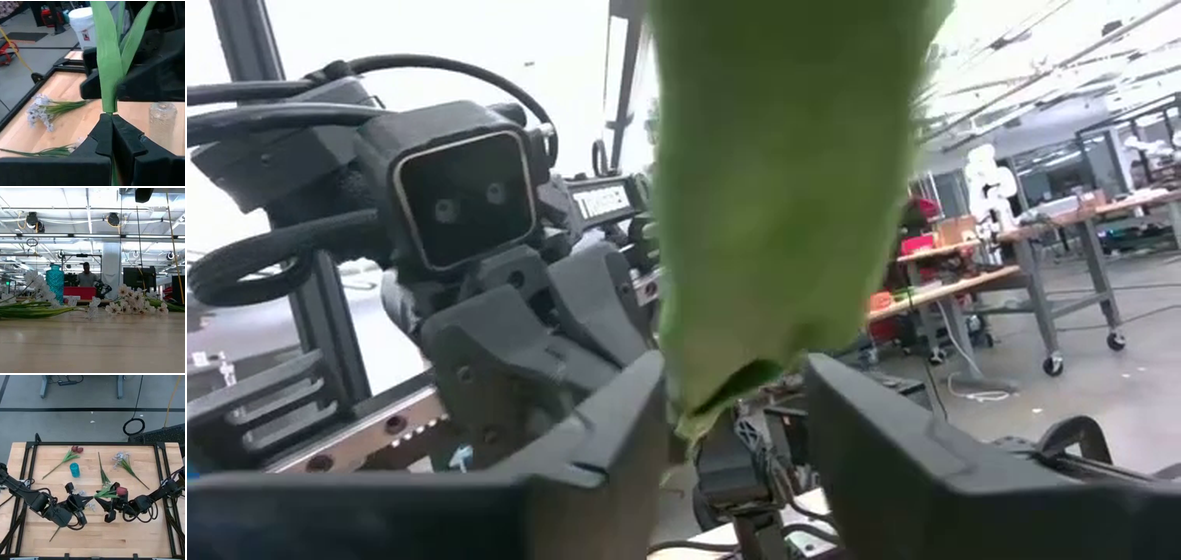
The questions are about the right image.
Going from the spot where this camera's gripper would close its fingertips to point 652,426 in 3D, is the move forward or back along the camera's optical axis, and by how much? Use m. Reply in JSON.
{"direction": "back", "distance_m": 0.025}

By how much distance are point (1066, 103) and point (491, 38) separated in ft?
17.119

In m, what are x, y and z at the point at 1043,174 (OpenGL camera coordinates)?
(3.451, 1.037, -4.793)

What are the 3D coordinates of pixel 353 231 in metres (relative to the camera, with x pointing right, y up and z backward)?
(-0.132, 0.020, -0.197)

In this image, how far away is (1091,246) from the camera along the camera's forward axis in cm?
337.4

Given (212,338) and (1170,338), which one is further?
(212,338)

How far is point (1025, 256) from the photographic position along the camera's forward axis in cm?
325.4

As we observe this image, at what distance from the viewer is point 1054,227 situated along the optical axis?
10.896ft

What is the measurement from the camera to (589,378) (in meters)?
0.133

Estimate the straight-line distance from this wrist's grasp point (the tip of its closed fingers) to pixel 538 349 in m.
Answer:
0.064

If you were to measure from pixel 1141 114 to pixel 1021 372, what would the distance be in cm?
338.1

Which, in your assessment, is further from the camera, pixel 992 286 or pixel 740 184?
pixel 992 286

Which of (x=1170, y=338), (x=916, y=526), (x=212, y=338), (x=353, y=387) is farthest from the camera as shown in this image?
(x=212, y=338)

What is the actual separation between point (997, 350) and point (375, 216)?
4.595 metres

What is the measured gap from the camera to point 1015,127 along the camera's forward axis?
4897 mm

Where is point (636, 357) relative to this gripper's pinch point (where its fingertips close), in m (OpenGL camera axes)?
(-0.025, -0.003, -0.034)

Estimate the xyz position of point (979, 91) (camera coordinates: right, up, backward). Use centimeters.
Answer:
(288.4, 186.5, -488.1)

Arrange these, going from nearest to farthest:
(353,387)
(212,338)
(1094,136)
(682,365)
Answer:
(682,365) < (353,387) < (212,338) < (1094,136)

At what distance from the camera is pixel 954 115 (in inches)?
194.65

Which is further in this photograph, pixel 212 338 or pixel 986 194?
pixel 212 338

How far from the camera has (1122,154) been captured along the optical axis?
15.712ft

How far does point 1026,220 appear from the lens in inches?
131.00

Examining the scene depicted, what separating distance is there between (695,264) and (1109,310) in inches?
172.31

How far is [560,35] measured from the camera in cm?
306.2

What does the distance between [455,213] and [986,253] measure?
3889 millimetres

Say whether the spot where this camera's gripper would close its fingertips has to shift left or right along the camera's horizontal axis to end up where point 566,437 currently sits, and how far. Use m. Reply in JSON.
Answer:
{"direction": "left", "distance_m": 0.026}

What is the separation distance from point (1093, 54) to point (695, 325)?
6430 mm
